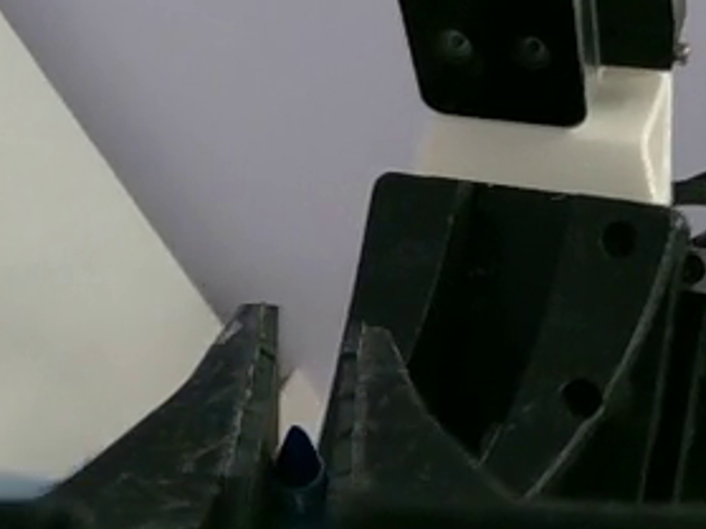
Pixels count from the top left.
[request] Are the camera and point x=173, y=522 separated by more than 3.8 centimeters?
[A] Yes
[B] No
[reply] [A] Yes
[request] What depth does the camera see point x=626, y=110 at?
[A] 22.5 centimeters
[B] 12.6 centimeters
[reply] [A] 22.5 centimeters
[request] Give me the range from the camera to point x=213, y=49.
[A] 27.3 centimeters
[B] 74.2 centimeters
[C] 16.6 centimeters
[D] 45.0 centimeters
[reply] [B] 74.2 centimeters
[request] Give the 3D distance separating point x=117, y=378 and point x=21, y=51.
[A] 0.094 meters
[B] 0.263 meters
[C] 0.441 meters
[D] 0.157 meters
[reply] [B] 0.263 meters
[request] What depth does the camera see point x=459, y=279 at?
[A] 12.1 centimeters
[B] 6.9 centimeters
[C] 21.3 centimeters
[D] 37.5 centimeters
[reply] [C] 21.3 centimeters
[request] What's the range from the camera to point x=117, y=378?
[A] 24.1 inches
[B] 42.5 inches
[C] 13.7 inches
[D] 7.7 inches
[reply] [A] 24.1 inches
